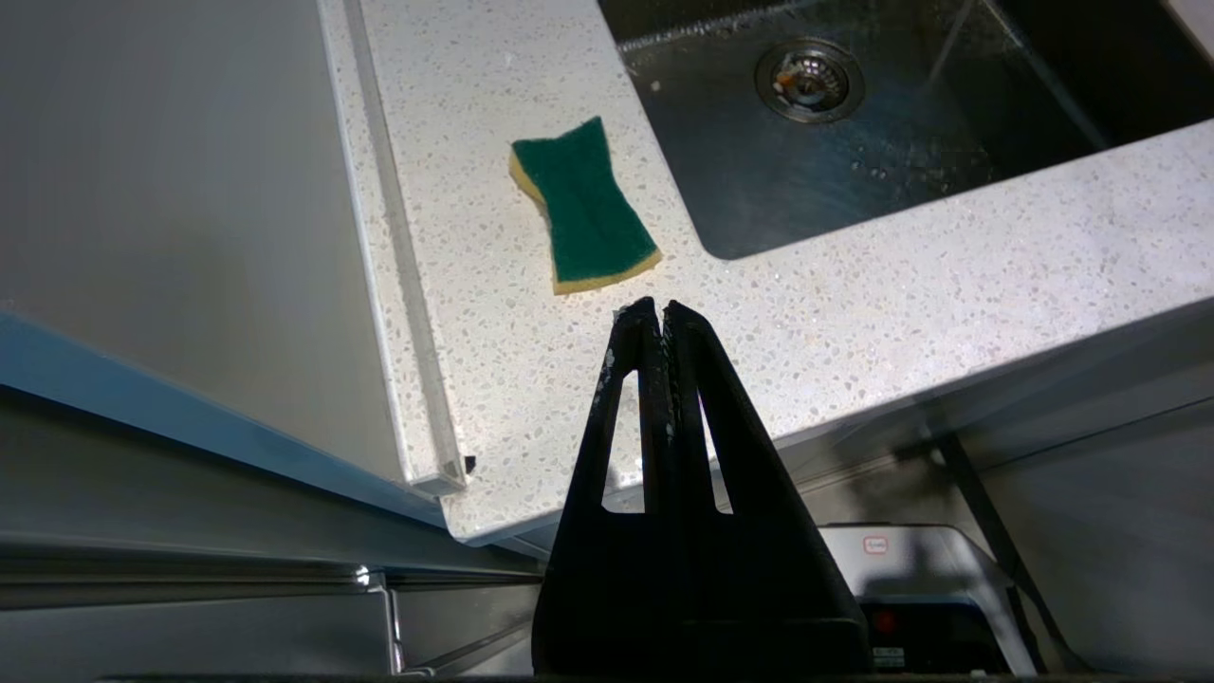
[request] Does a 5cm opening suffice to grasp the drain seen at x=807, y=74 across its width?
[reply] No
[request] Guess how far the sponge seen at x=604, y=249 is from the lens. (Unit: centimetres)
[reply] 31.6cm
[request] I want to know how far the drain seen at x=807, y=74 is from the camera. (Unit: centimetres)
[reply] 62.9cm
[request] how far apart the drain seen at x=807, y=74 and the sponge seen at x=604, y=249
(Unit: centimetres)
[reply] 43.9cm
